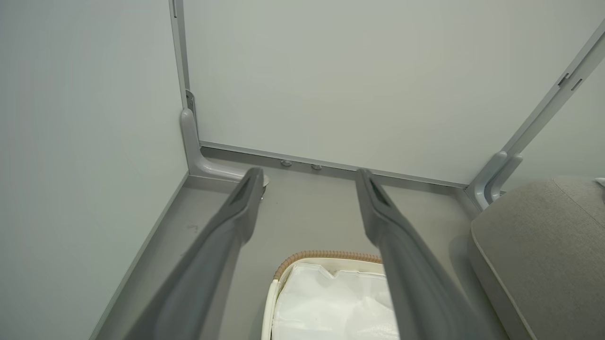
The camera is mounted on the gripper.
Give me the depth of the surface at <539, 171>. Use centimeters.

78.7 cm

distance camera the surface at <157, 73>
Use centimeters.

38.6 cm

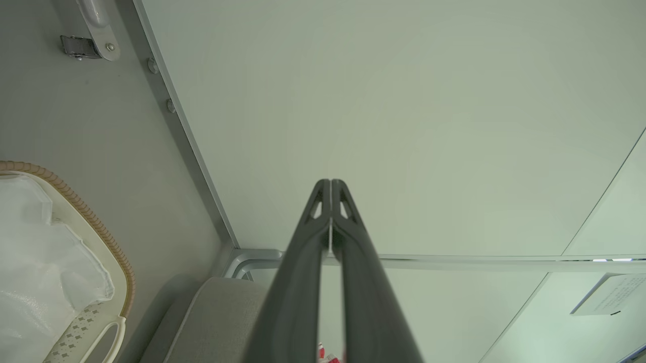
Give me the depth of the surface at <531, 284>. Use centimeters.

87.3 cm

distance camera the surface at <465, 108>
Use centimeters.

54.9 cm

